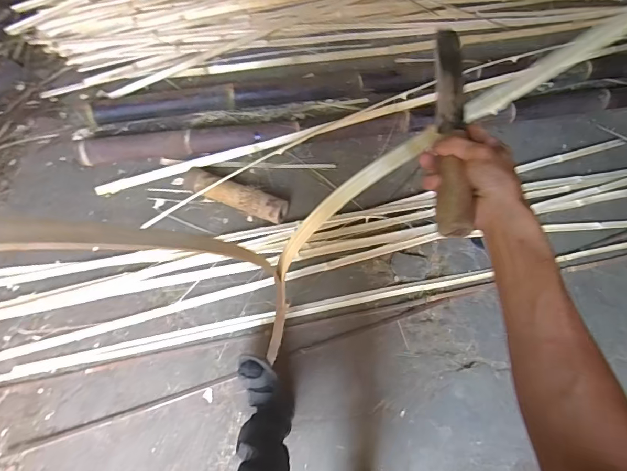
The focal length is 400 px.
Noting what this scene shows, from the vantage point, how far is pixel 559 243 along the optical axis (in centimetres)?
121.7

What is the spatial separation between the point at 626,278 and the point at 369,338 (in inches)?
33.34

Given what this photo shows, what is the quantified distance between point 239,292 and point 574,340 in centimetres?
102.3

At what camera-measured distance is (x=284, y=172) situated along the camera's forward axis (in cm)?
133.3

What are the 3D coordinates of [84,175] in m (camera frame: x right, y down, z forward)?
(-0.745, -0.197, 1.387)

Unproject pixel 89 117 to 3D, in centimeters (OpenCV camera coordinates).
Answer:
(-73.4, -38.8, 139.2)

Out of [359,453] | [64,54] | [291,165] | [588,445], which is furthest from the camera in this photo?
[64,54]

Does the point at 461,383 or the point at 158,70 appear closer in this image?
the point at 461,383

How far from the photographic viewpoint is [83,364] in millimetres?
1169

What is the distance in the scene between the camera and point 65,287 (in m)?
1.25

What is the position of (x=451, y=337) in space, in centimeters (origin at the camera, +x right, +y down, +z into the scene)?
(40.1, 29.5, 111.5)

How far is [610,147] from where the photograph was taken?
130.9 centimetres

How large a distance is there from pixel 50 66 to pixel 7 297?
0.91 m

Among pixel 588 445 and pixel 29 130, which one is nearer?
pixel 588 445

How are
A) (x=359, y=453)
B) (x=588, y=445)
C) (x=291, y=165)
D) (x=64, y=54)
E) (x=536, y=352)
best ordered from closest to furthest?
(x=588, y=445), (x=536, y=352), (x=359, y=453), (x=291, y=165), (x=64, y=54)

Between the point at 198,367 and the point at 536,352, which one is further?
the point at 198,367

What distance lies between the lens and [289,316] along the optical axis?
45.28 inches

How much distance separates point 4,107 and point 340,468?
1669 mm

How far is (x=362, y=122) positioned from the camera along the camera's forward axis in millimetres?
1323

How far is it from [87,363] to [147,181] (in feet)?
1.86

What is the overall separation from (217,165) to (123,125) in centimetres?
38.1

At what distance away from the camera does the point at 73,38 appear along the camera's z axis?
1.47 meters

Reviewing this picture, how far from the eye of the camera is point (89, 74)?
151.8 centimetres
